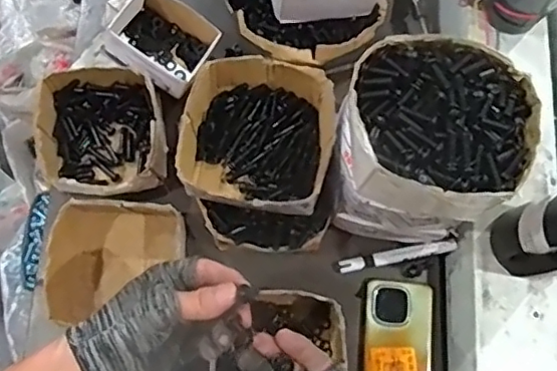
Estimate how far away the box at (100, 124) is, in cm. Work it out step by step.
Endpoints: (33, 132), (165, 132)
Real size: about 16.2 cm
Size in the image = 165 - 33 = 132 px
Focal length: about 590 px
Distance from the camera = focal length * real size / size in the image = 590 * 16.2 / 132 = 72.4 cm
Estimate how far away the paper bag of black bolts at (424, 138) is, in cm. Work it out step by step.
Endpoints: (434, 34), (434, 240)
Real size: about 21.1 cm
Size in the image = 240 - 34 = 206 px
Distance from the camera = focal length * real size / size in the image = 590 * 21.1 / 206 = 60.4 cm
